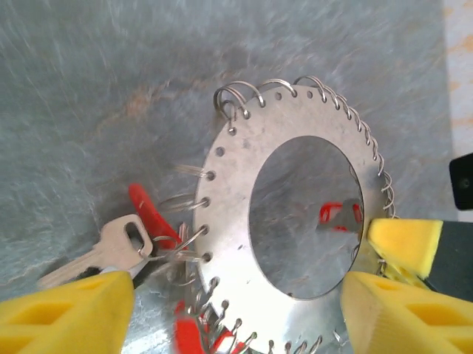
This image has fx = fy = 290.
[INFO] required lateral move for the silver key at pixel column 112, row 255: left
